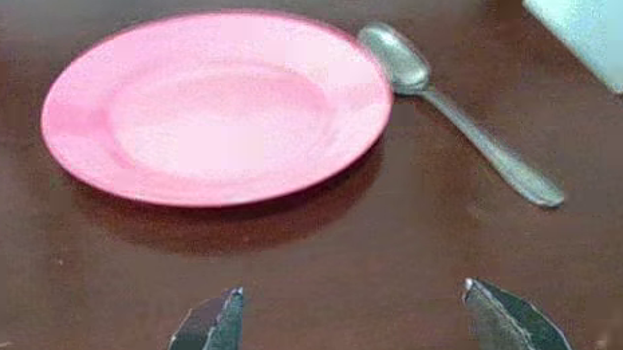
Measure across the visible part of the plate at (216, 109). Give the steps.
True size ≈ 20.0 cm
Endpoints: (41, 127), (389, 92)
Apparent size = √((389 - 41)² + (127 - 92)²) = 350 px
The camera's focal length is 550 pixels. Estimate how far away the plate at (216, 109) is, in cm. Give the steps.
Depth = focal length × true size / apparent size = 550 × 20.0 / 350 = 31.4 cm
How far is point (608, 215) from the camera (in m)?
0.270
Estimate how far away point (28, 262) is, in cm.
25.1
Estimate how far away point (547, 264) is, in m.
0.249
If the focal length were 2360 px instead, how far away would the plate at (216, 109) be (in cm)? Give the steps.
Depth = focal length × true size / apparent size = 2360 × 20.0 / 350 = 134.9 cm
